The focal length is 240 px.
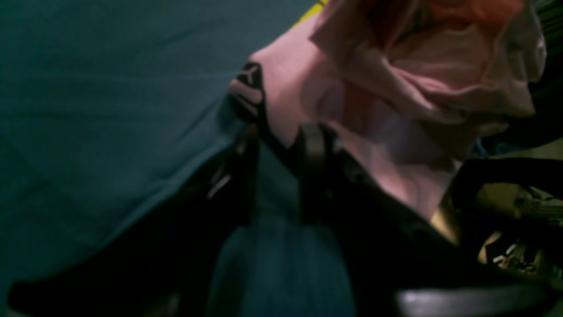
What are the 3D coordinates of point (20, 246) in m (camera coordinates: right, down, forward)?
(-0.127, 0.041, 0.111)

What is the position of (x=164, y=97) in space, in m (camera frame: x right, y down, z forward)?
(-0.070, -0.037, 0.137)

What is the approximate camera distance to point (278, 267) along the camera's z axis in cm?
15.5

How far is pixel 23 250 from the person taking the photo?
0.365ft

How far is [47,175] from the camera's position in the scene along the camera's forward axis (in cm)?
11.6

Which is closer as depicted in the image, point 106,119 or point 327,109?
point 106,119

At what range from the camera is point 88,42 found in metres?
0.126

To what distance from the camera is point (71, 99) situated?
122 mm

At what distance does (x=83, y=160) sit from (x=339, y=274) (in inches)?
6.75

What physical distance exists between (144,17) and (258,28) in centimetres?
6.8

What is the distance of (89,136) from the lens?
124 millimetres

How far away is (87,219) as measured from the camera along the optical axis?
0.121m

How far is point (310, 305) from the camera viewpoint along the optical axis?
161mm

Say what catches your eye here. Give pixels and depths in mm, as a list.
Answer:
- T-shirt (396, 88): 138 mm

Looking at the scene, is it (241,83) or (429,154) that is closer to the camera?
(241,83)

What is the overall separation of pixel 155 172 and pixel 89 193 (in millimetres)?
32

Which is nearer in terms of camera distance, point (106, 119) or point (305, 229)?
point (106, 119)

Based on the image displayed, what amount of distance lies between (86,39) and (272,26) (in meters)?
0.109
